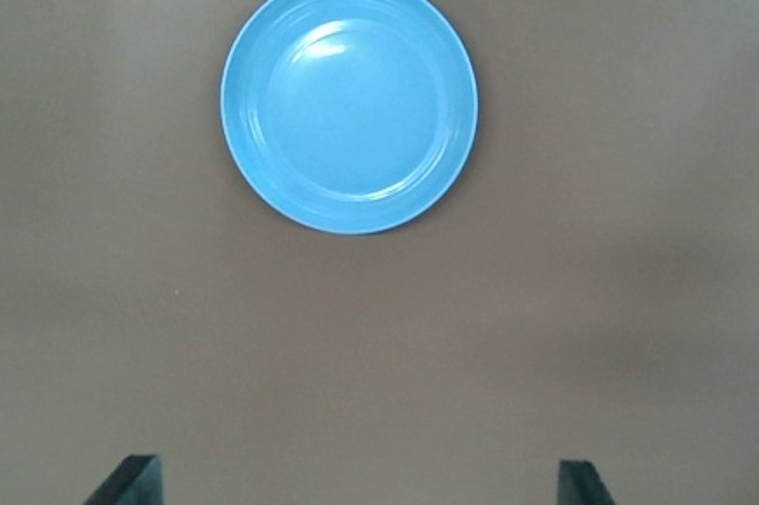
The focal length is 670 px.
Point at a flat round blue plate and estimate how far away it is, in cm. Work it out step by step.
Location: (349, 101)
Endpoints: (219, 104), (478, 104)
Apparent size = 478 - 219 = 259 px
Physical size ≈ 20.1 cm
Depth = focal length * physical size / apparent size = 670 * 20.1 / 259 = 52.0 cm
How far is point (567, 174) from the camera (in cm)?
54.5
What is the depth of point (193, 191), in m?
0.56
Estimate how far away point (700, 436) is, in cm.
58.6
